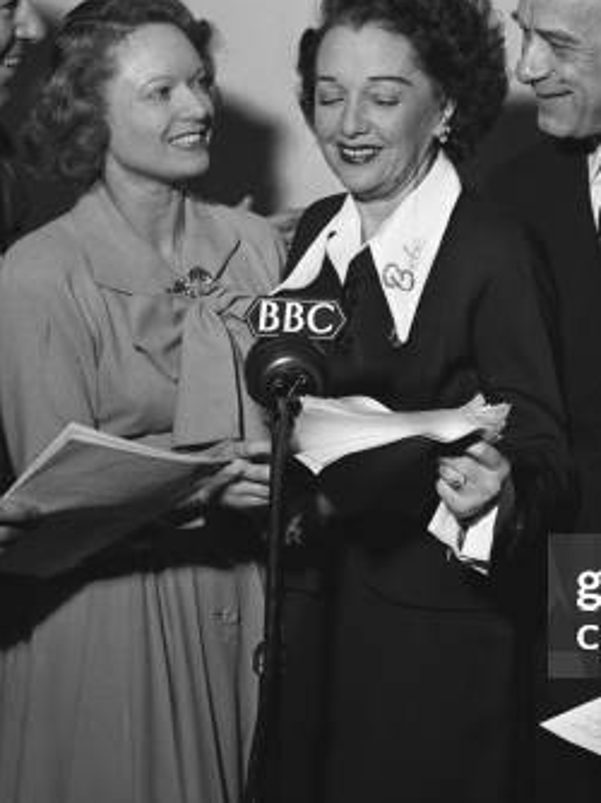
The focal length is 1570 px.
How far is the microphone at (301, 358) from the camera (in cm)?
185.3
